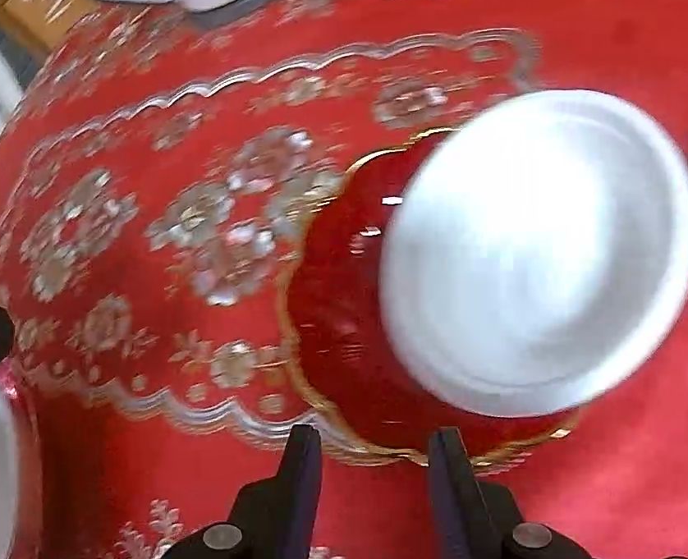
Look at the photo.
> How much farther into the scene does pixel x=264, y=261 lie than pixel x=658, y=558? Answer in a sentence.
Pixel x=264, y=261 is farther from the camera than pixel x=658, y=558 by 14.0 cm.
> What depth does the camera see the red gold-rimmed plate located at x=348, y=313 at? Answer in a sentence.
The depth at the red gold-rimmed plate located at x=348, y=313 is 23.3 cm.
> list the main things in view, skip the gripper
white bowl, red gold-rimmed plate, red floral tablecloth
> So how far is the red gold-rimmed plate located at x=348, y=313 from pixel x=264, y=261? Answer in a sentence.
The 3D distance between the red gold-rimmed plate located at x=348, y=313 and pixel x=264, y=261 comes to 8.1 cm.
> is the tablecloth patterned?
yes, with flowers
> How much distance lies between pixel x=547, y=257 and pixel x=658, y=558, point to point? Answer in a sentence.
A straight line from pixel x=547, y=257 to pixel x=658, y=558 would be 14.0 cm long.
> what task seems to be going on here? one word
stacking
